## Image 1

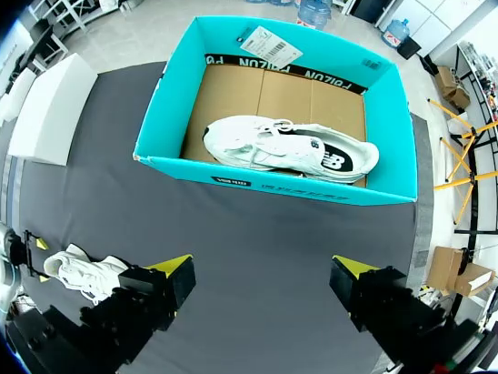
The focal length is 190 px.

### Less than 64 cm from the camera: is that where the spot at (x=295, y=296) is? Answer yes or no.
Yes

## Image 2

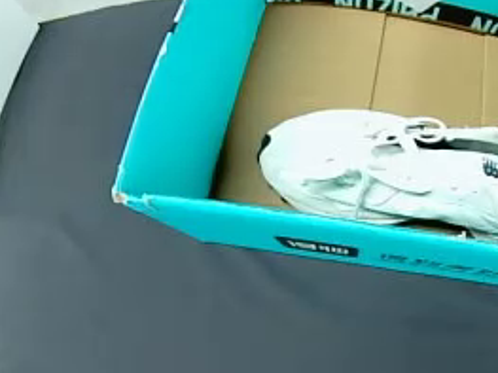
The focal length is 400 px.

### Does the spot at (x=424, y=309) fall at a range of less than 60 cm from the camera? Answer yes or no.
Yes

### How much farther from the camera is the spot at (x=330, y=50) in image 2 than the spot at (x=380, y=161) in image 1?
9.4 cm

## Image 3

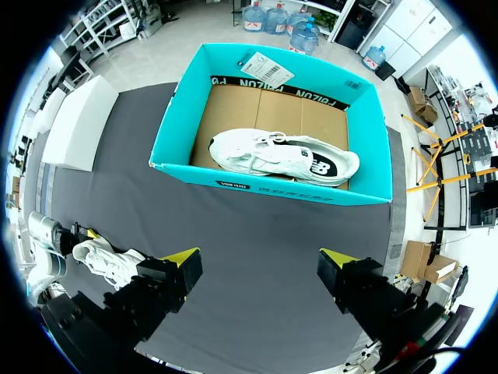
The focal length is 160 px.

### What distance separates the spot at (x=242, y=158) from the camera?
28.4 cm

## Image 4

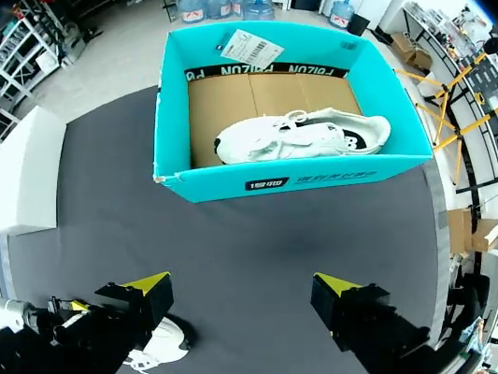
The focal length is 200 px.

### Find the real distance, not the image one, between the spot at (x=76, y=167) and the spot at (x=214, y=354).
52.5 cm

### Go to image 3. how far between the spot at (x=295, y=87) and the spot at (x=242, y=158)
25.2 cm

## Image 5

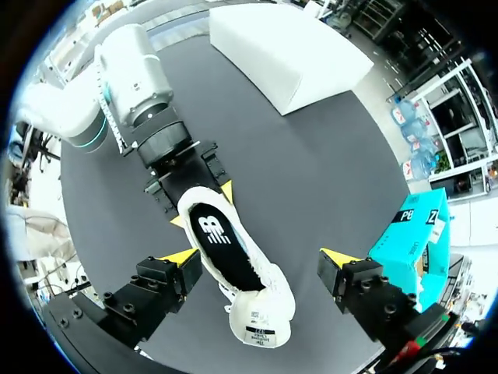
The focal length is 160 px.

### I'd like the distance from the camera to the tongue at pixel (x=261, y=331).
14.3 cm

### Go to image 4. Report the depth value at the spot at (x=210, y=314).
29.0 cm

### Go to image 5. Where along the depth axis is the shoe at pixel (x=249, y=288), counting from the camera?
23.3 cm

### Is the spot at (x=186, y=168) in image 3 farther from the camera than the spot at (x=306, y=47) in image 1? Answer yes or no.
No

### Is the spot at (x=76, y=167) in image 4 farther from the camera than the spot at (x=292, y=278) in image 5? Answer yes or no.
Yes

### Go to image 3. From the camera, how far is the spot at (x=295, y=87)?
35.3 cm

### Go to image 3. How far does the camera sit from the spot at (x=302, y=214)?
36.4 cm

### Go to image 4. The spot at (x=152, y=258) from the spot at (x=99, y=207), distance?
16.9 cm

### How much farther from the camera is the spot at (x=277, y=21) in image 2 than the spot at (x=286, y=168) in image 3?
16.1 cm

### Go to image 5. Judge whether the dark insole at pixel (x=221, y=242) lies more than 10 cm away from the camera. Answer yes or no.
Yes

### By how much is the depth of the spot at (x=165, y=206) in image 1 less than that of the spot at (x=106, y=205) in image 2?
7.0 cm

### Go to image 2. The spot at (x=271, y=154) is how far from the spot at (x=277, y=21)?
19.1 cm

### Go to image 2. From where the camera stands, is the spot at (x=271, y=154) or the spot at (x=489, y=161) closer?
The spot at (x=489, y=161)

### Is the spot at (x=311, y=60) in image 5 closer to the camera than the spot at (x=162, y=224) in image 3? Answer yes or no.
Yes

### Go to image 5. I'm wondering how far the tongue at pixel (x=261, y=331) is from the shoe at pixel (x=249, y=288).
9.2 cm

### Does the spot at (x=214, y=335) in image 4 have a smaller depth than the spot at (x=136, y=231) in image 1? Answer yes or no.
Yes

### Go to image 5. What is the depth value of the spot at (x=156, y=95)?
15.7 cm

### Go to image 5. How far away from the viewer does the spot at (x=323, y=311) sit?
29.4 cm

